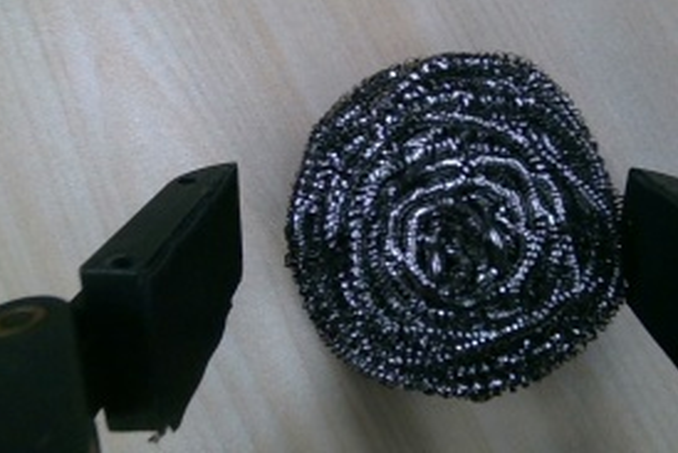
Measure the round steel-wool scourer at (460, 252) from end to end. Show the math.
Physical span ~ 5.6 cm
Edges: (387, 69), (514, 386)
Apparent span = sqrt((514 - 387)**2 + (386 - 69)**2) = 341 px
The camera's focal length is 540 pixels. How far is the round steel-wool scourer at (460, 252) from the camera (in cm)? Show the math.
Distance from the camera = focal length * physical span / apparent span = 540 * 5.6 / 341 = 8.9 cm
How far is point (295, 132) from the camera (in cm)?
12.5
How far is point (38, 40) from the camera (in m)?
0.13
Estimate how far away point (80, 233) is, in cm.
12.6
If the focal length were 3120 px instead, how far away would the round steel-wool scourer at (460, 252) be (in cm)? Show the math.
Distance from the camera = focal length * physical span / apparent span = 3120 * 5.6 / 341 = 51.2 cm
